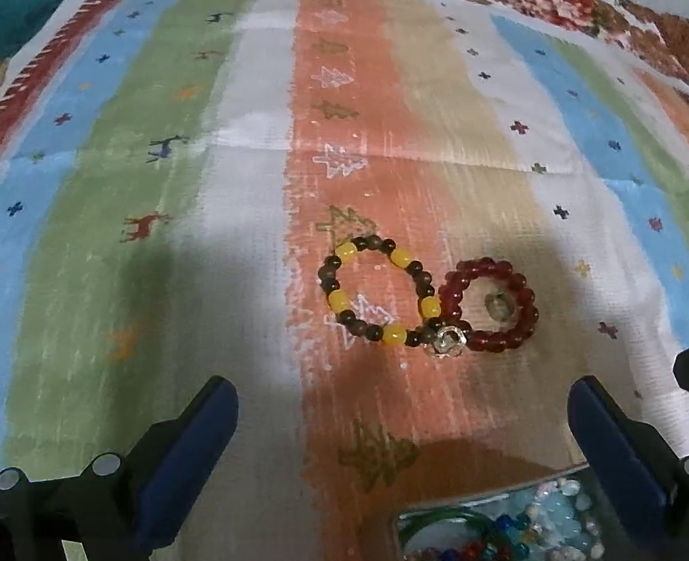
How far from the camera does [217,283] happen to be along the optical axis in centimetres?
24.5

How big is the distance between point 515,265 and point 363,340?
0.13m

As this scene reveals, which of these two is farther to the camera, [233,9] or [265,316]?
[233,9]

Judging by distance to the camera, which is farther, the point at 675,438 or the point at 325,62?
the point at 325,62

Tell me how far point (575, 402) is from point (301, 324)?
0.17 metres

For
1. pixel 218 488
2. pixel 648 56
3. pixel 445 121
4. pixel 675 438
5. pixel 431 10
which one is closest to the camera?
pixel 218 488

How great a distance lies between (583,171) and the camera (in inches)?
14.30

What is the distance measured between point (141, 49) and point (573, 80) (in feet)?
1.95

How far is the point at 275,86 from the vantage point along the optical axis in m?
0.36

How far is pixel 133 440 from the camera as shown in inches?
7.29

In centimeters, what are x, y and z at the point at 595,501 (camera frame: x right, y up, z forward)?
(14.7, -13.8, 18.8)

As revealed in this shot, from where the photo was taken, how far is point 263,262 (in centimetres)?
25.8

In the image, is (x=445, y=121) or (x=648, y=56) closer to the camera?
(x=445, y=121)

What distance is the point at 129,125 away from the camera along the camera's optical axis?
1.021 feet

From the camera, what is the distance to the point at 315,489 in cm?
19.0

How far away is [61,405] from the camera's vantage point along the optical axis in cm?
18.7

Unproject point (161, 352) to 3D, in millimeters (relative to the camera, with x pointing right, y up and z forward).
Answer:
(-106, -41, 215)

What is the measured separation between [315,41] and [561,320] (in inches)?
15.70

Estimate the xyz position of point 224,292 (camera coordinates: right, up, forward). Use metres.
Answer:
(-0.073, -0.008, 0.243)

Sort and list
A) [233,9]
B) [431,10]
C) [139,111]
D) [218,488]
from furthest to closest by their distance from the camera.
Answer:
[431,10] > [233,9] > [139,111] > [218,488]

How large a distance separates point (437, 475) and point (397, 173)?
0.743ft

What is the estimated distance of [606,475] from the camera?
0.07 m

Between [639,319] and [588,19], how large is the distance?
0.80 meters
